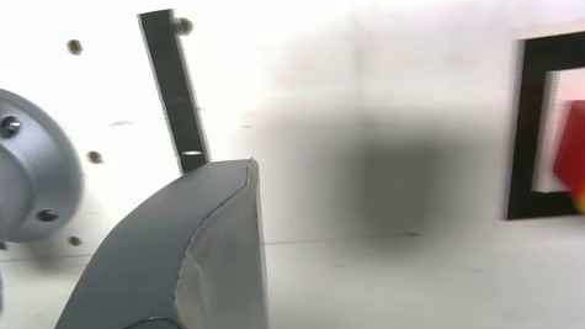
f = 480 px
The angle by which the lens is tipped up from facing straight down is 25°.
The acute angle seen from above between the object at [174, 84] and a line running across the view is 81°.
